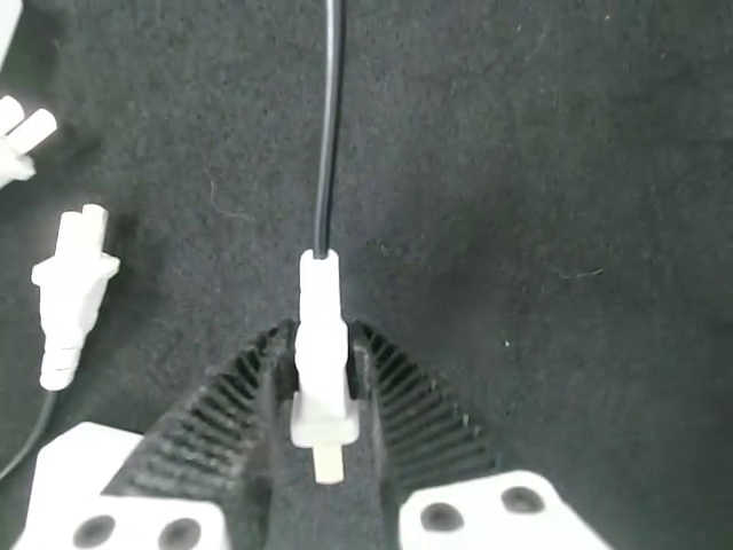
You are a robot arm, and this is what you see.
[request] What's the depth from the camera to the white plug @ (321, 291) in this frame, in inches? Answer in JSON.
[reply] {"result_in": 4.8}
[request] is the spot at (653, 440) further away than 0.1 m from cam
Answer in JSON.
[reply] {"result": true}
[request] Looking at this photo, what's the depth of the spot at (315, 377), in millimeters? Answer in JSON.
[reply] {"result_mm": 121}
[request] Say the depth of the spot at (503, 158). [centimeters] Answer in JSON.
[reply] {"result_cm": 14.1}
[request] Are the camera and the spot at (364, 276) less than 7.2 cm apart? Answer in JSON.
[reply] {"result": false}
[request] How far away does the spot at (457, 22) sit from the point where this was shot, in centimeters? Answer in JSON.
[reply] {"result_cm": 13.8}
